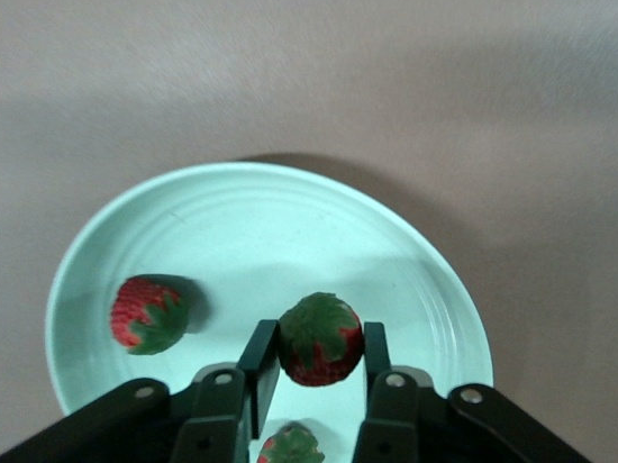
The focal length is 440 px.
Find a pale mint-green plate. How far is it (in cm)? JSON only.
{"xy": [265, 235], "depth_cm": 19.7}
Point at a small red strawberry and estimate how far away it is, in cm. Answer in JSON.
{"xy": [150, 314], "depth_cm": 18.6}
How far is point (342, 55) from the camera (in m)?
0.176
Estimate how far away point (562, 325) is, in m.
0.196
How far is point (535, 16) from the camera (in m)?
0.164
